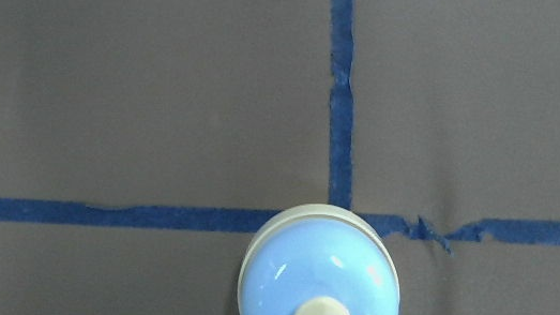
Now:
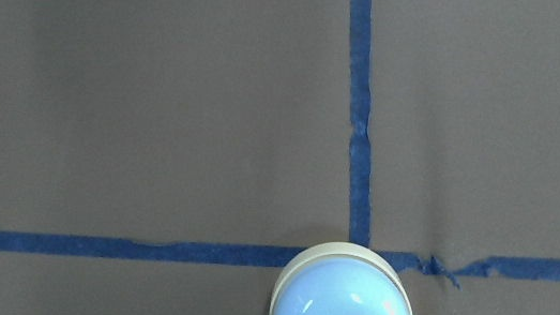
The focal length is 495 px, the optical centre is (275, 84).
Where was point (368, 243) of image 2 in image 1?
[350, 205]
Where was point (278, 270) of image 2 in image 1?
[250, 236]
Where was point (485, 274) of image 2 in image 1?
[478, 239]
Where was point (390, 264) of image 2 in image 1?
[373, 227]
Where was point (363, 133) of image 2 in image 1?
[345, 84]
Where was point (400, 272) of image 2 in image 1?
[385, 237]
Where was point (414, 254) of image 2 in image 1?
[400, 217]
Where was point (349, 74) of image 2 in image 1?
[330, 19]
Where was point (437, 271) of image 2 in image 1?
[425, 235]
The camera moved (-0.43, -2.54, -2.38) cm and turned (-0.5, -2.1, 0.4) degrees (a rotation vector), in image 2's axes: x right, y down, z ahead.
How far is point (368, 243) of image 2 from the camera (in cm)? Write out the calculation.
Match in image 1: (350, 205)
Lens distortion: small
With the camera's turn undone = (350, 205) rotated by (0.5, 2.1, -0.4) degrees = (369, 201)
Shift in y = 201 - 243 = -42 px
Pixels from centre = 201 - 84 = 117 px
Depth = (focal length · move down - pixels from centre · move ahead) / shift = (495 · (-2.54) - 117 · (-2.38)) / (-42) = (-1257.3 - (-278.46)) / (-42) = -978.84 / (-42) = 23.3 cm
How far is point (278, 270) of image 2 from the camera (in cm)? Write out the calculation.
Match in image 1: (250, 236)
Lens distortion: small
With the camera's turn undone = (250, 236) rotated by (0.5, 2.1, -0.4) degrees = (269, 231)
Shift in y = 231 - 270 = -39 px
Pixels from centre = 231 - 84 = 147 px
Depth = (focal length · move down - pixels from centre · move ahead) / shift = (495 · (-2.54) - 147 · (-2.38)) / (-39) = (-1257.3 - (-349.86)) / (-39) = -907.44 / (-39) = 23.3 cm
